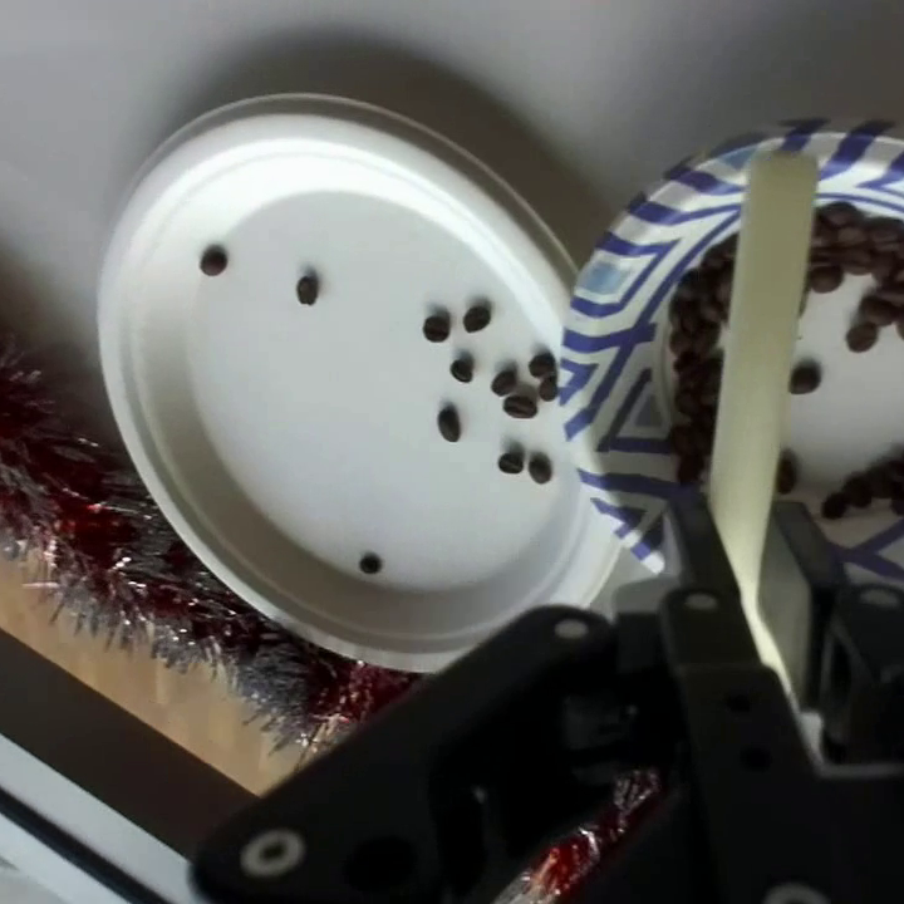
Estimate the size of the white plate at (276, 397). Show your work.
Real size ≈ 21.9 cm
Opposite edges: (301, 96), (395, 667)
Apparent size = sqrt((395 - 301)^2 + (667 - 96)^2) = 579 px
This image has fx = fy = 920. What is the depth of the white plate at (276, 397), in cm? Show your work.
Depth = focal length * real size / apparent size = 920 * 21.9 / 579 = 34.8 cm
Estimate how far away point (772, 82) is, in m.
0.256
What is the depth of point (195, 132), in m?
0.315
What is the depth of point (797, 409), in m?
0.288
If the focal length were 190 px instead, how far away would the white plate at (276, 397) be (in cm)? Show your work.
Depth = focal length * real size / apparent size = 190 * 21.9 / 579 = 7.2 cm
